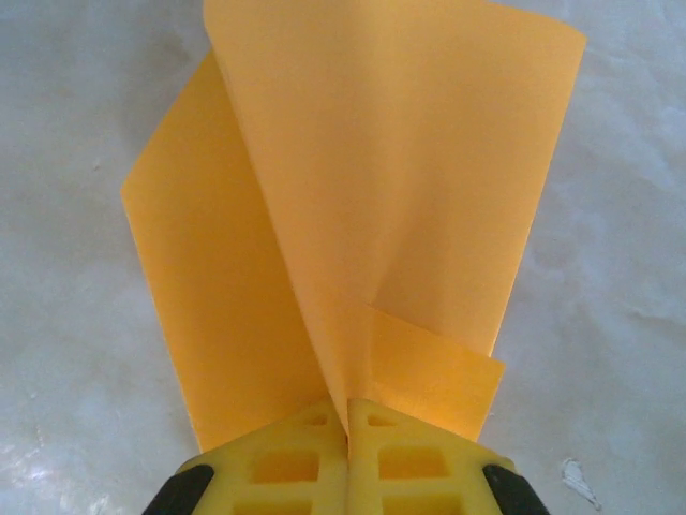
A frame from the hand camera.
Compute the lateral displacement of the paper at (360, 217) from the center of the fingertips. -> Right 0.4cm.
Advance the TCP 1cm along its approach direction: would it remain short of the paper at (360, 217)? -> Yes.
